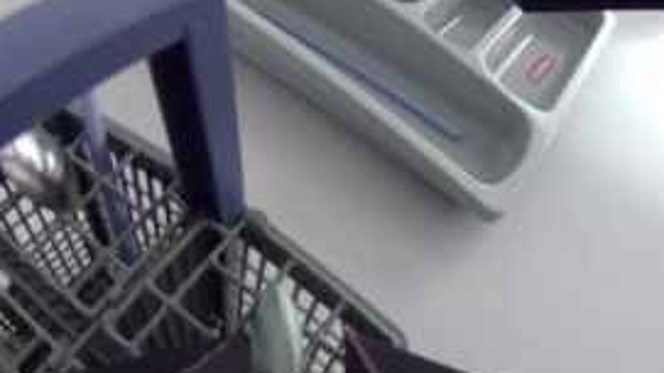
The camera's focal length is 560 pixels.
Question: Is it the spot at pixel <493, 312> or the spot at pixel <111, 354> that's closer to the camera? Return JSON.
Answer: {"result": "spot at pixel <111, 354>"}

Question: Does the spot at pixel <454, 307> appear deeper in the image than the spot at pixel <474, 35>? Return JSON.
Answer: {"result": false}

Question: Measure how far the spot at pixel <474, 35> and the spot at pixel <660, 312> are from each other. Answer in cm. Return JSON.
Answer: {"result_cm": 24.7}

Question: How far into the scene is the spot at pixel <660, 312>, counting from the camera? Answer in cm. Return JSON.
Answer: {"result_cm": 31.4}

